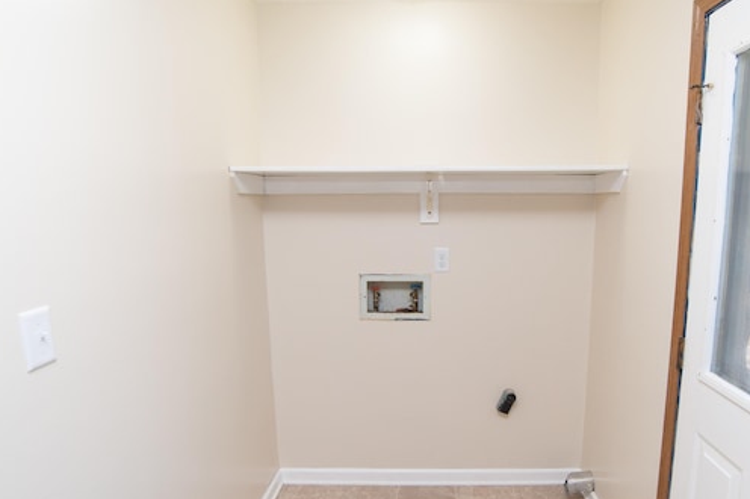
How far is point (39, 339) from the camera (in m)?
0.852
